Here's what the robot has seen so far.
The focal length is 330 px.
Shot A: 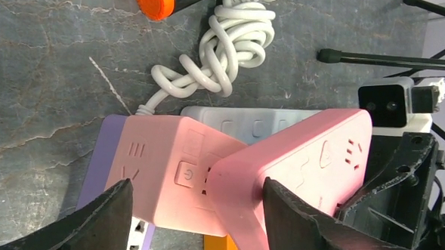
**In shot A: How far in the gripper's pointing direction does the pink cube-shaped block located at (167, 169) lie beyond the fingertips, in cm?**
1.5 cm

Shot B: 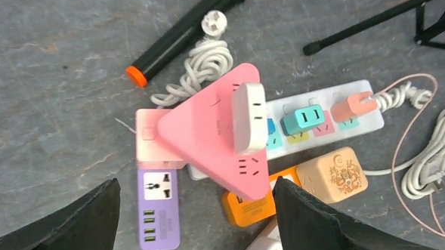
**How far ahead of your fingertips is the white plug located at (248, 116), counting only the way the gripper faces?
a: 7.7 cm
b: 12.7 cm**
b

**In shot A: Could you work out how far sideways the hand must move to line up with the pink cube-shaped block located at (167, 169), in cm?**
1.5 cm left

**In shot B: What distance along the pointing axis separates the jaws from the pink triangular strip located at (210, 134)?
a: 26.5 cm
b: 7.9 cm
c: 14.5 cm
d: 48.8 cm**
c

